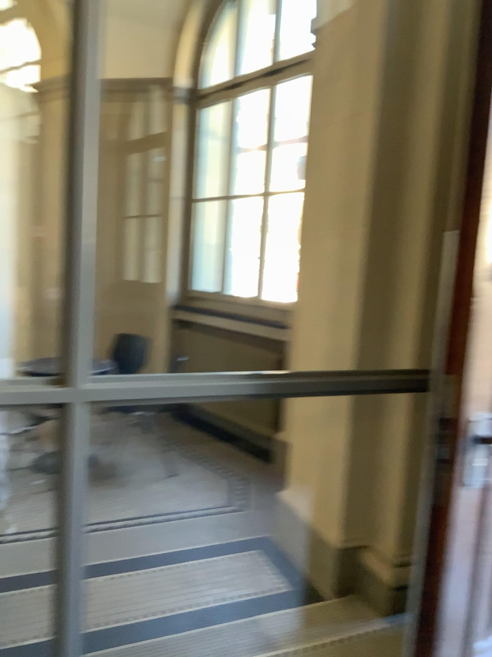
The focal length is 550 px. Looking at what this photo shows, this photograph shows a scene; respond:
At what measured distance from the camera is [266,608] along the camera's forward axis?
8.07 ft

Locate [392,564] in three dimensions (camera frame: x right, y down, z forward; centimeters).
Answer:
(66, 109, 252)

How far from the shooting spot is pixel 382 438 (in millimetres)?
2561

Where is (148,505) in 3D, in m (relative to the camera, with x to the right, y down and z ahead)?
(-0.60, 1.08, 3.34)

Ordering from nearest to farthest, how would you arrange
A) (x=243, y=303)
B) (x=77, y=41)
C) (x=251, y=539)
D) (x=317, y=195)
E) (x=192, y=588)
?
(x=77, y=41), (x=192, y=588), (x=317, y=195), (x=251, y=539), (x=243, y=303)

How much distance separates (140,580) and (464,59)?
2.73 meters

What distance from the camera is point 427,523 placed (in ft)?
5.23

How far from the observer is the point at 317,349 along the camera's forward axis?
109 inches

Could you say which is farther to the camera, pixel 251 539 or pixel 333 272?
pixel 251 539

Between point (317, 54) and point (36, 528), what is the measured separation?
2863mm

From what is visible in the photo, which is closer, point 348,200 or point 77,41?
point 77,41

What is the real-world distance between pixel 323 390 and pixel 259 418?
3123 mm

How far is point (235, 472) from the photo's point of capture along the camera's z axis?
13.1 feet

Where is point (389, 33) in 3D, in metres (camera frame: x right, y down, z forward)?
(0.61, -1.25, 2.36)

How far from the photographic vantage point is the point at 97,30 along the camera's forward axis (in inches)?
53.3

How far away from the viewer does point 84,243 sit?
1.39 m

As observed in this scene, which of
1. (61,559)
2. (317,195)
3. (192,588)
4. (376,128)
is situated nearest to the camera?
(61,559)

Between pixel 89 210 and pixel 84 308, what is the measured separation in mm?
246

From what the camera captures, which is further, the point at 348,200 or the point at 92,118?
the point at 348,200

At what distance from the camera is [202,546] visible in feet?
9.61

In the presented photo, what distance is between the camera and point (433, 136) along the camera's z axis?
239cm

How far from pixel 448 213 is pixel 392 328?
553 millimetres

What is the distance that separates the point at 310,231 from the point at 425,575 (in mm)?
1776
